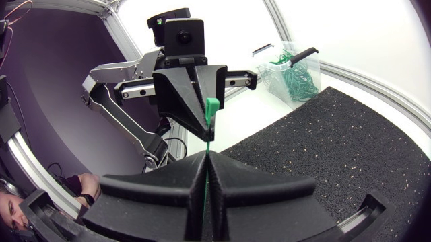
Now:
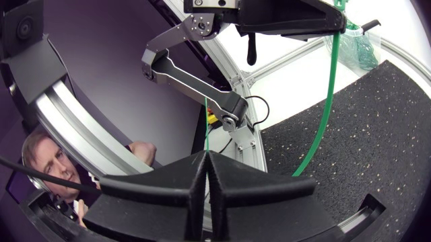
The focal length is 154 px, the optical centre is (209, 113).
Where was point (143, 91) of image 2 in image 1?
[101, 122]
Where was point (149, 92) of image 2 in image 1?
[106, 123]
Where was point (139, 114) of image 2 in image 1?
[96, 145]
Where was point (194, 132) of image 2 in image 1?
hidden
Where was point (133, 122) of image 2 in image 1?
[90, 152]
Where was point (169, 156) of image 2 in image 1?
hidden
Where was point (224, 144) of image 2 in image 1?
hidden
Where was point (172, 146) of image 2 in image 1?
hidden
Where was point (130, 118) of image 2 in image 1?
[88, 148]
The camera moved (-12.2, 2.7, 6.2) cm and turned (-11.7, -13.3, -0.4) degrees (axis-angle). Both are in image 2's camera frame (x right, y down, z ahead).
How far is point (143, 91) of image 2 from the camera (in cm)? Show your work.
Same point in image 1: (101, 122)
Lens distortion: too large to triangulate
Estimated depth ≈ 153.0 cm
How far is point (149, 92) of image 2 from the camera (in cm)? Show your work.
Same point in image 1: (106, 123)
Lens distortion: too large to triangulate
Estimated depth ≈ 159.3 cm
